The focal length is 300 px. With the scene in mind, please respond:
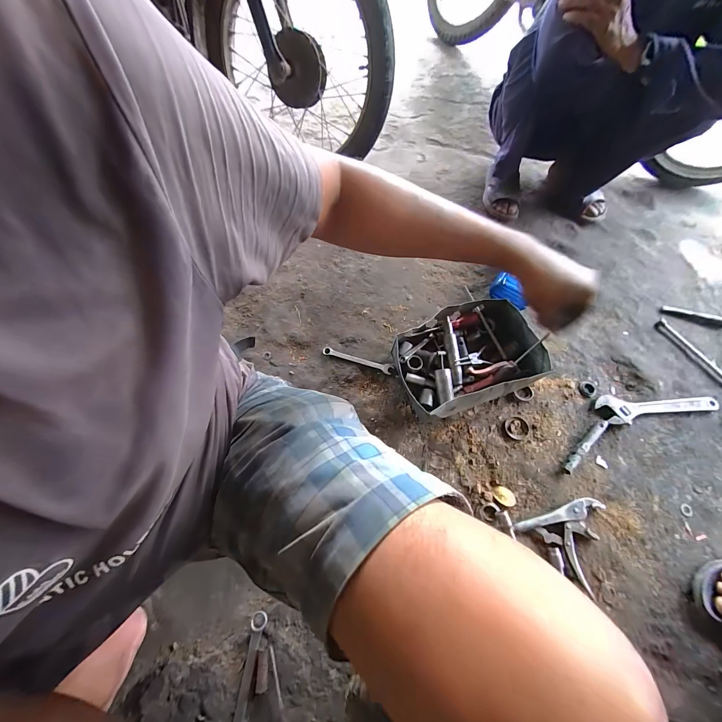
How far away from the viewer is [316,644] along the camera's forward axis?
1.807ft

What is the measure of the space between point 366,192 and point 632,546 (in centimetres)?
83.4

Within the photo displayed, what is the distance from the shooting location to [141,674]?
54.5 cm

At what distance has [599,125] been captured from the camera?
708 mm

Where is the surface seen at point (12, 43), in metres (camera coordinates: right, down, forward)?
(-0.110, -0.101, 0.096)

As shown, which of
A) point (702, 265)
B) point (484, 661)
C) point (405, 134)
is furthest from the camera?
point (405, 134)

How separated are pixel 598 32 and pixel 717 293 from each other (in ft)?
2.63

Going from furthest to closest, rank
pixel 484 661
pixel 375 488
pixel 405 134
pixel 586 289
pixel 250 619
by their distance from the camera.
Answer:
pixel 405 134 > pixel 250 619 > pixel 586 289 > pixel 375 488 > pixel 484 661

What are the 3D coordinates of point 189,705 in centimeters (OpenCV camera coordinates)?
(-29.1, 58.3, 51.5)

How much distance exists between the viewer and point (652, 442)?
701 mm

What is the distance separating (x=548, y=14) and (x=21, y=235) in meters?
0.93

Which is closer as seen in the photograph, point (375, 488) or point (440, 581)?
point (440, 581)

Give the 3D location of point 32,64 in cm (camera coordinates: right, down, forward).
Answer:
(-11.0, -9.9, 10.2)

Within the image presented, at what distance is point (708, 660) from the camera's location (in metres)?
0.55

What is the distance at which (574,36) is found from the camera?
0.56 meters

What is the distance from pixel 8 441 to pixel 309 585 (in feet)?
0.59

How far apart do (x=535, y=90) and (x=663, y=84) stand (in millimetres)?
228

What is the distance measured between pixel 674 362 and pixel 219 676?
3.991 feet

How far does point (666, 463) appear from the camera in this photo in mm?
683

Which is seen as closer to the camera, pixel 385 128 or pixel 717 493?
pixel 717 493

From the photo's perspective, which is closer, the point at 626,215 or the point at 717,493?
the point at 717,493

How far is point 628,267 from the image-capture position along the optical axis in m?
0.92

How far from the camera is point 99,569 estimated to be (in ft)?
0.71
